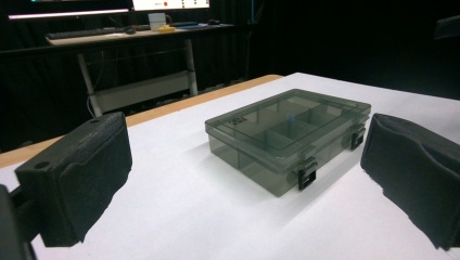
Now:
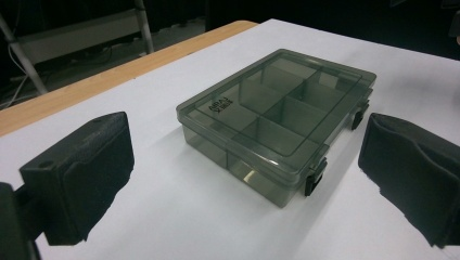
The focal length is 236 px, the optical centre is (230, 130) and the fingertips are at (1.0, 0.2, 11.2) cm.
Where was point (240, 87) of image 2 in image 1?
[258, 113]
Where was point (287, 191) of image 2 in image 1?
[280, 177]
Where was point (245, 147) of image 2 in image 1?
[250, 144]
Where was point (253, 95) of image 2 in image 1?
[267, 118]
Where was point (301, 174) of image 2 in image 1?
[289, 163]
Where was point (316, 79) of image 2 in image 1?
[320, 109]
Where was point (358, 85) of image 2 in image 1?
[352, 111]
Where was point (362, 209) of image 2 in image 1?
[348, 203]
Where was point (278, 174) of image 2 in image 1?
[270, 160]
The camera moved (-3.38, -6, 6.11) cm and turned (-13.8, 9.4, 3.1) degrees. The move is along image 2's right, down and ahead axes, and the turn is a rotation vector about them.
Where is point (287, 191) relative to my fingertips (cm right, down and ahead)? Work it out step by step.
In image 1: (280, 177)
Lens distortion: small
Corrected for the turn = (280, 177) rotated by (13.8, -9.4, -3.1) degrees = (241, 117)
Parallax in y = 117 - 191 = -74 px
Pixels from centre = 117 - 130 = -13 px
Depth = (focal length × move down - pixels from centre × move ahead) / parallax = (236 × (-6) - (-13) × 6.11) / (-74) = (-1416 - (-79.43)) / (-74) = -1336.57 / (-74) = 18.1 cm
Right of the camera = (x - centre x) × depth / focal length = (287 - 230) × 18.1 / 236 = 4.4 cm
Down from the camera = (y - centre y) × depth / focal length = (191 - 130) × 18.1 / 236 = 4.7 cm
From the fingertips = (right, down, depth) - fingertips = (4.4, 4.7, 18.1) - (1.0, 0.2, 11.2) = (3.4, 4.5, 6.9) cm
Would closing now pinch that exact spot? no
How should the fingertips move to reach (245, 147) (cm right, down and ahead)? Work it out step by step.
In image 1: (250, 144)
Lens distortion: small
Corrected for the turn = (250, 144) rotated by (13.8, -9.4, -3.1) degrees = (210, 87)
Parallax in y = 87 - 147 = -60 px
Pixels from centre = 87 - 130 = -43 px
Depth = (focal length × move down - pixels from centre × move ahead) / parallax = (236 × (-6) - (-43) × 6.11) / (-60) = (-1416 - (-262.73)) / (-60) = -1153.27 / (-60) = 19.2 cm
Right of the camera = (x - centre x) × depth / focal length = (245 - 230) × 19.2 / 236 = 1.2 cm
Down from the camera = (y - centre y) × depth / focal length = (147 - 130) × 19.2 / 236 = 1.4 cm
From the fingertips = (right, down, depth) - fingertips = (1.2, 1.4, 19.2) - (1.0, 0.2, 11.2) = (0.2, 1.2, 8.0) cm
Would closing now pinch that exact spot? no
